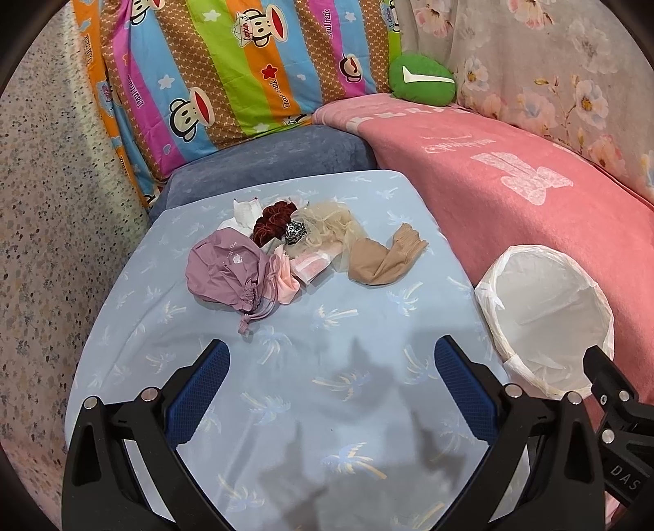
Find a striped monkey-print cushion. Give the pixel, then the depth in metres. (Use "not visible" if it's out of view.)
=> column 229, row 70, 0.68 metres
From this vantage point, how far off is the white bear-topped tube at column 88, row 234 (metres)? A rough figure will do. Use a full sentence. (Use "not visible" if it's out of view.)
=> not visible
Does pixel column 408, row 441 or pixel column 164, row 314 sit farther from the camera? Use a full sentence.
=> When pixel column 408, row 441 and pixel column 164, row 314 are compared by camera distance, the farther is pixel column 164, row 314.
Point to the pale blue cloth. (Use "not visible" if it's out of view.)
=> column 294, row 368
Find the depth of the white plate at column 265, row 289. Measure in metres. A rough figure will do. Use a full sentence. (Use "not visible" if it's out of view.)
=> not visible
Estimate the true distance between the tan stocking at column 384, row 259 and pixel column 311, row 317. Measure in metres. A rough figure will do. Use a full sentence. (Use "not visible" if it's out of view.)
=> A string stretched from the tan stocking at column 384, row 259 to pixel column 311, row 317 would measure 0.12 metres.
